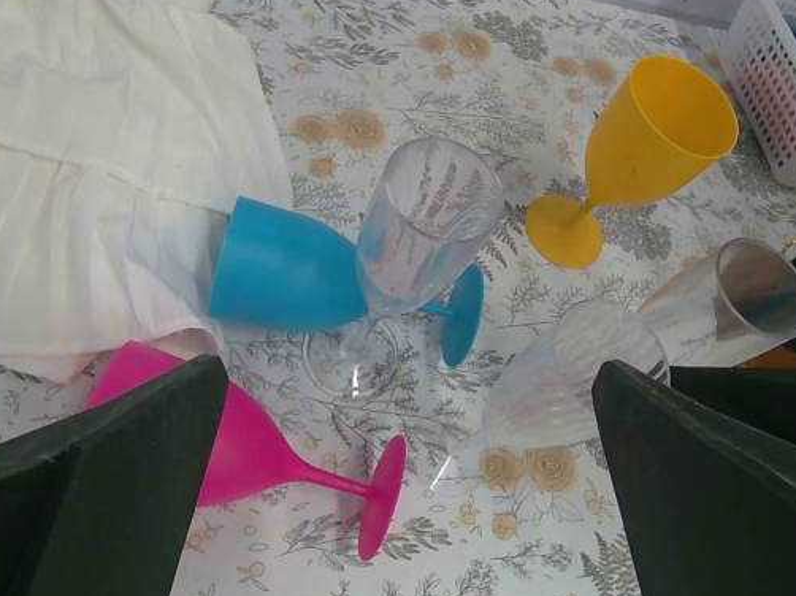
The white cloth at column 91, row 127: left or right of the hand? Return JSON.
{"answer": "left"}

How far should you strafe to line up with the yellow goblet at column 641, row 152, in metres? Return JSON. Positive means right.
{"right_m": 0.149}

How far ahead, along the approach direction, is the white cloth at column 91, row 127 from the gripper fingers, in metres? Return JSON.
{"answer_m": 0.258}

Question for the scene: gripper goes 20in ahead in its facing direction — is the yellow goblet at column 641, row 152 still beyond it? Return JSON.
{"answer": false}

